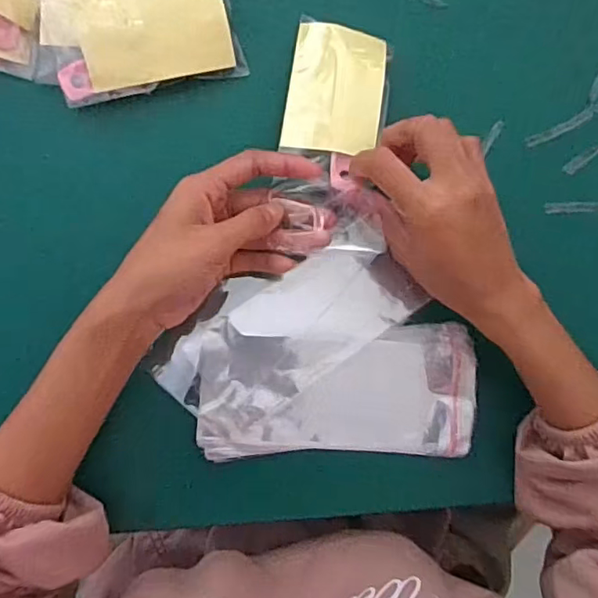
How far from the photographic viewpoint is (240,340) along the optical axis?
14.78 inches

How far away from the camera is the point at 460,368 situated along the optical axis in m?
0.384

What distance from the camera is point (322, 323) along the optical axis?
0.390 metres

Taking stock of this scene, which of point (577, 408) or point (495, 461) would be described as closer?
point (577, 408)

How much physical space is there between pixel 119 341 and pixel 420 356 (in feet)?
0.650

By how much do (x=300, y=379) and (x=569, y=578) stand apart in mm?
209

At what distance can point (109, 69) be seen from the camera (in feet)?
1.158

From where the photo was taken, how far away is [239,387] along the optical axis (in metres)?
0.374

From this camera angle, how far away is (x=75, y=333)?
12.25 inches

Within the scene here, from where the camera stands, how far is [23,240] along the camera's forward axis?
42.2 centimetres

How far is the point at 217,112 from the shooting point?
0.386 m

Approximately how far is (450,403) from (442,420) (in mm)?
13

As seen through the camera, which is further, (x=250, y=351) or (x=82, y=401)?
(x=250, y=351)

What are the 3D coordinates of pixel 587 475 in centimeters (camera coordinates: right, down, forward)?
(17.7, 10.8, 34.4)

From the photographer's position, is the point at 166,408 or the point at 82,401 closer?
the point at 82,401

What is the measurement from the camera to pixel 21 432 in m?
0.313

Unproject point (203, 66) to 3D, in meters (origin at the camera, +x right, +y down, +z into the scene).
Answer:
(-0.062, -0.151, 0.364)

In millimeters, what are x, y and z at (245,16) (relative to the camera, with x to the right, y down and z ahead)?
(-37, -193, 384)

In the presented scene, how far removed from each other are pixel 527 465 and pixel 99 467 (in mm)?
277

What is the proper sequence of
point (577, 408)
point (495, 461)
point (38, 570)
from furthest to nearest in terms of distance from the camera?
1. point (495, 461)
2. point (577, 408)
3. point (38, 570)

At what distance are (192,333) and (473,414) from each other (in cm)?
19.7

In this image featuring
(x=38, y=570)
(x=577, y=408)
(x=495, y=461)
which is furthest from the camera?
(x=495, y=461)

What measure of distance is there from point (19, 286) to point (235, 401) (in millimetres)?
201
